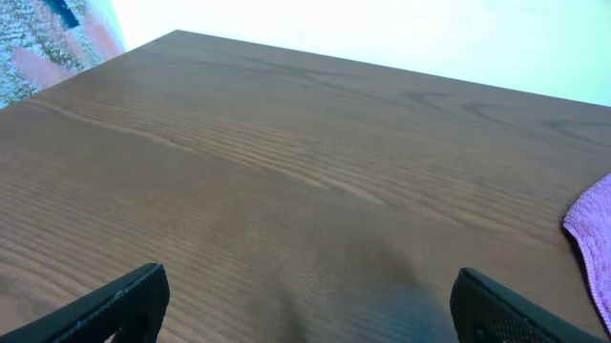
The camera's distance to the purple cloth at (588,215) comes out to 0.306 metres.
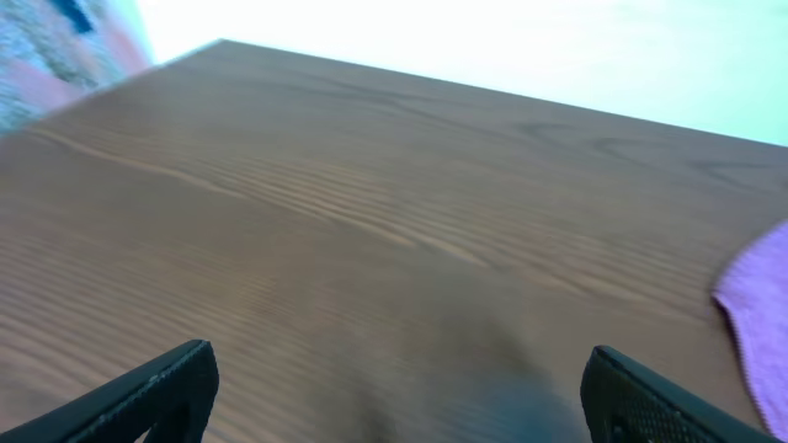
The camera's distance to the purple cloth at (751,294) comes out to 0.303 metres.
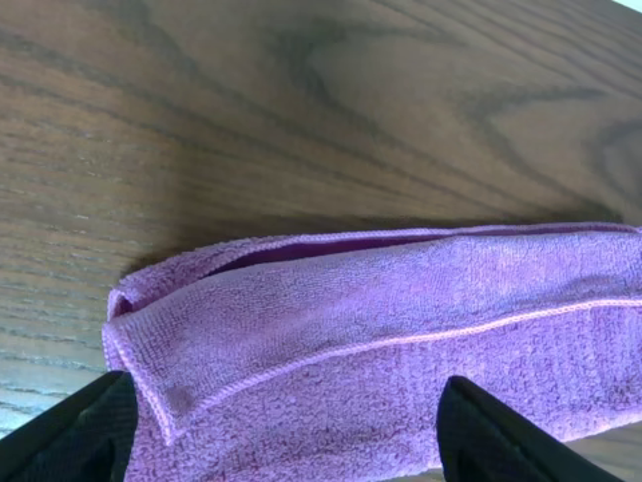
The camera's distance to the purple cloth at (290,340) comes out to 0.198 metres.
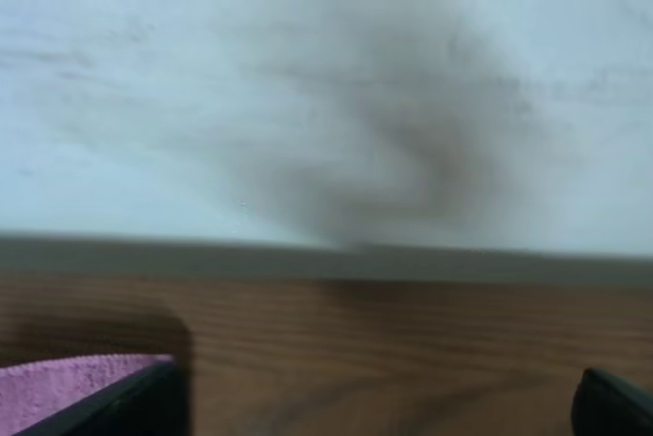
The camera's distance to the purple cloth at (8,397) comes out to 0.212 metres.
